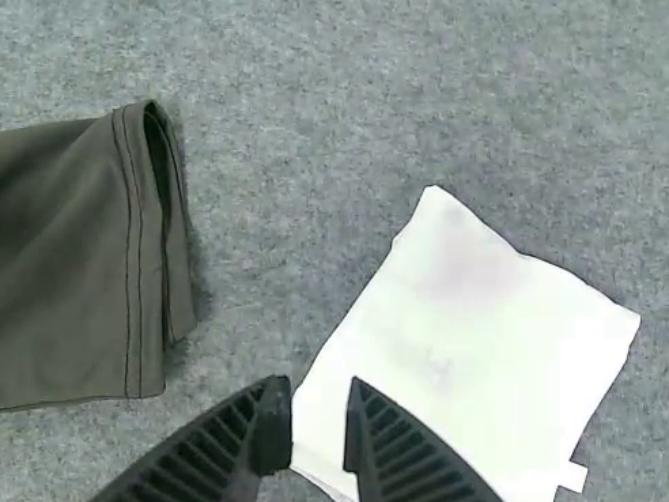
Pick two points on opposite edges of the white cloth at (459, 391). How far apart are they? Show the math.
Physical size: about 14.9 cm
Edges: (346, 318), (585, 472)
Size in the image = sqrt((585 - 346)^2 + (472 - 318)^2) = 284 px
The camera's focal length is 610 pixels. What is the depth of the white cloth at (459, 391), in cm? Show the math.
Distance = focal length * physical size / size in the image = 610 * 14.9 / 284 = 32.0 cm
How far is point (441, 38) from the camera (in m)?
0.386
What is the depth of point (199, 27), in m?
0.362
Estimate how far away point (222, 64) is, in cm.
36.0
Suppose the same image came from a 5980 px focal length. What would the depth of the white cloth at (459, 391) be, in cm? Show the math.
Distance = focal length * physical size / size in the image = 5980 * 14.9 / 284 = 313.7 cm
